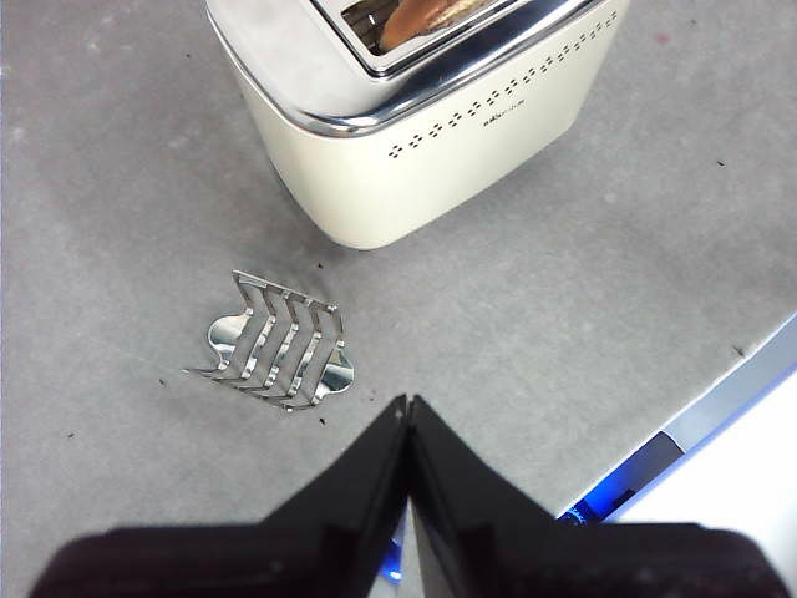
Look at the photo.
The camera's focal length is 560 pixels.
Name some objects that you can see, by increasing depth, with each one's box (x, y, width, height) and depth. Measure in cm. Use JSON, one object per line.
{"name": "cream toaster", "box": [207, 0, 422, 249], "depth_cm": 30.3}
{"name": "metal toast rack", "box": [184, 270, 170, 141], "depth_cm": 43.6}

